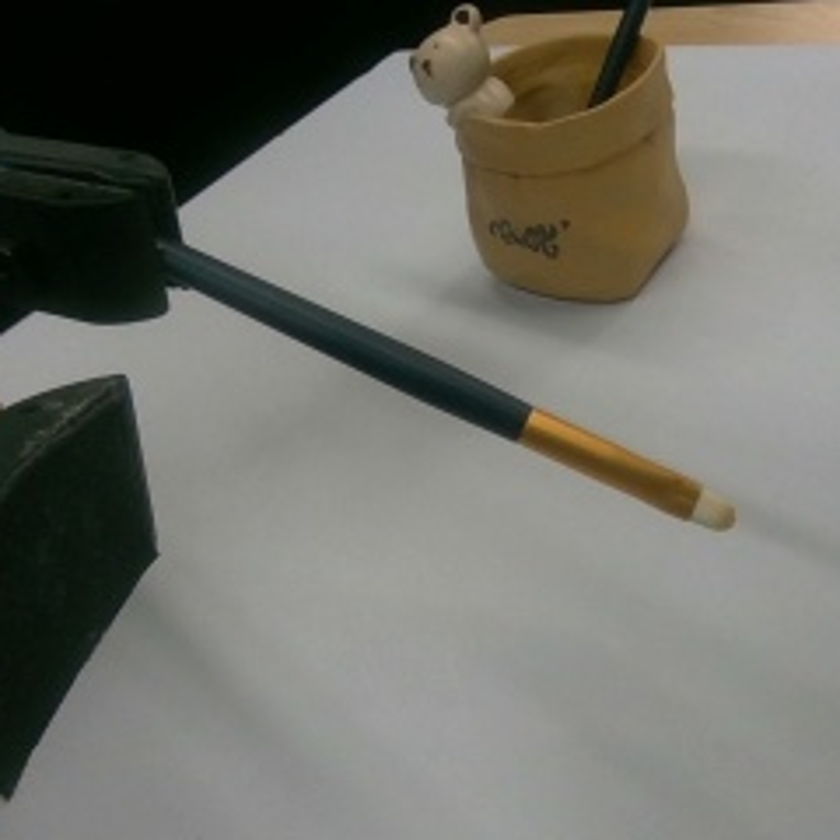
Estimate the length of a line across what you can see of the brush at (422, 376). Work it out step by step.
Actual span: about 11.3 cm
Opposite edges: (161, 254), (732, 521)
Apparent span = sqrt((732 - 161)^2 + (521 - 254)^2) = 630 px
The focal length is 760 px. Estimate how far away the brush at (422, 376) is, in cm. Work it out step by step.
Depth = focal length * actual span / apparent span = 760 * 11.3 / 630 = 13.6 cm
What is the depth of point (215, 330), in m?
0.38
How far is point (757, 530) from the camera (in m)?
0.21
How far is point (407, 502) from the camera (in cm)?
25.5
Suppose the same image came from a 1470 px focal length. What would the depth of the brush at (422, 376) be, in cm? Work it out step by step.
Depth = focal length * actual span / apparent span = 1470 * 11.3 / 630 = 26.4 cm
